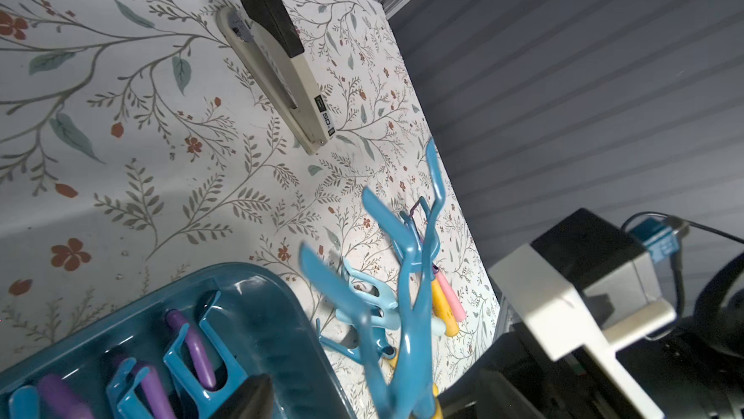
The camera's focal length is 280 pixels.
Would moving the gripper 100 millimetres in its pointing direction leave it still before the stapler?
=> yes
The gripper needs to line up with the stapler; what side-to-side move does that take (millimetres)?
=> 87 to the left
